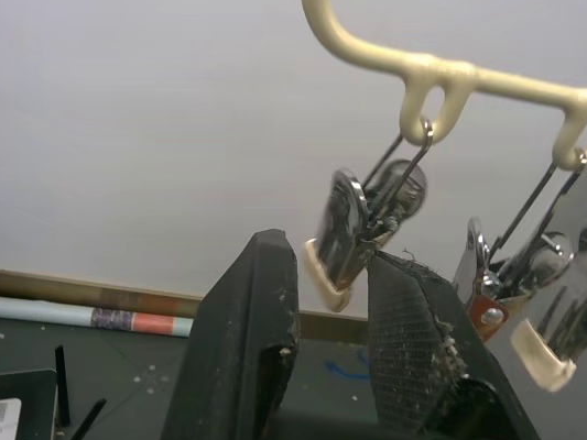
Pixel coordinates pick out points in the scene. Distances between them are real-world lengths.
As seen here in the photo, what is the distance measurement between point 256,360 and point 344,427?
16mm

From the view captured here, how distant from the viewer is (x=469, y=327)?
0.071 meters

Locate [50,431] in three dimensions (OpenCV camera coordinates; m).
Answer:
(-0.369, 0.321, 0.640)

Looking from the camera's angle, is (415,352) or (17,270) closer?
(415,352)

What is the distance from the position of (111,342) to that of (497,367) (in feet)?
2.716

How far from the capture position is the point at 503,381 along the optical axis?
63mm

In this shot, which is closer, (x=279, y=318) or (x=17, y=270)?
(x=279, y=318)

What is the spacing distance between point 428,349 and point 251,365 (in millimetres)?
28

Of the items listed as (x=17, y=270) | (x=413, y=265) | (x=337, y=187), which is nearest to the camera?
(x=413, y=265)

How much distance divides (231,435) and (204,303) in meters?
0.022

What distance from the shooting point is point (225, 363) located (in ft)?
0.204

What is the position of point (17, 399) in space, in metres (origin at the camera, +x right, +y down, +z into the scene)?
(-0.436, 0.284, 0.668)

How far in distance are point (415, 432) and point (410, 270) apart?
0.030 m

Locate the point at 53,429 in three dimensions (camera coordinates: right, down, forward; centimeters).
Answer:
(-36.3, 31.7, 63.9)

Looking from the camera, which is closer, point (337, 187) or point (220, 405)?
point (220, 405)

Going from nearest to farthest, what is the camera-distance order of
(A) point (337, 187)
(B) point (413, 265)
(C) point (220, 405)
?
(C) point (220, 405), (B) point (413, 265), (A) point (337, 187)

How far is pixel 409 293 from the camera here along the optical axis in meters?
0.079

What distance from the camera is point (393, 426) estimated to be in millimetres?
73

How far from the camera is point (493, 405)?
6.0 cm

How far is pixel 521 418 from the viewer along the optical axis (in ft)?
0.200

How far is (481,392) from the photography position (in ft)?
0.199

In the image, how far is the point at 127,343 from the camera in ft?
2.572
